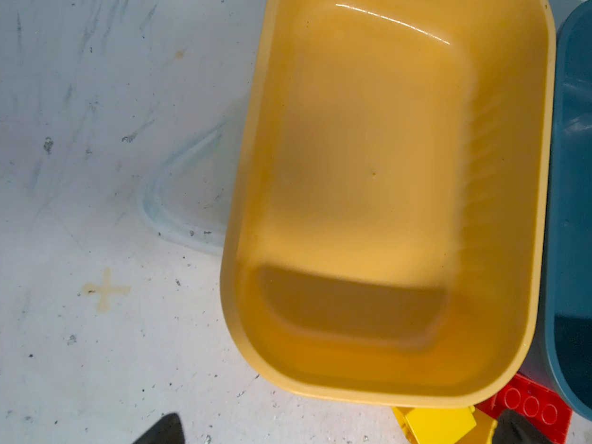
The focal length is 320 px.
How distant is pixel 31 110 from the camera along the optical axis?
0.687ft

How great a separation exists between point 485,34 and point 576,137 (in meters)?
0.12

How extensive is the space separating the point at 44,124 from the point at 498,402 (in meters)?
0.33

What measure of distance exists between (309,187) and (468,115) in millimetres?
133

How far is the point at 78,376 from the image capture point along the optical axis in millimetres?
194

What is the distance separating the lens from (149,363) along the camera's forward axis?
19.7 centimetres

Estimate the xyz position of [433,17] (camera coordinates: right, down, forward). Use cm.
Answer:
(10.0, -13.7, 22.4)

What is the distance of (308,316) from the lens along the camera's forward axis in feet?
0.67

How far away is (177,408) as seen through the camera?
195 millimetres

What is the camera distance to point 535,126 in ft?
0.56

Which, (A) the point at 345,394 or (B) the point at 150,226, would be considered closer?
(A) the point at 345,394

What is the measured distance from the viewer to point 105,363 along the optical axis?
196 millimetres

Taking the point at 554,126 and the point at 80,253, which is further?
the point at 80,253

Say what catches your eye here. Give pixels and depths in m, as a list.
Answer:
- studded red brick (529, 406): 0.193 m
- small yellow brick (436, 427): 0.177 m

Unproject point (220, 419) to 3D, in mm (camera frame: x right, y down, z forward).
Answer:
(-45, 112, 196)

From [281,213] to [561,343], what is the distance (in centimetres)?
23.4

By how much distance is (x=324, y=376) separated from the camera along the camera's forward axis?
5.94 inches

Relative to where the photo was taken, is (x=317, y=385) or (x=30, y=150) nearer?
(x=317, y=385)
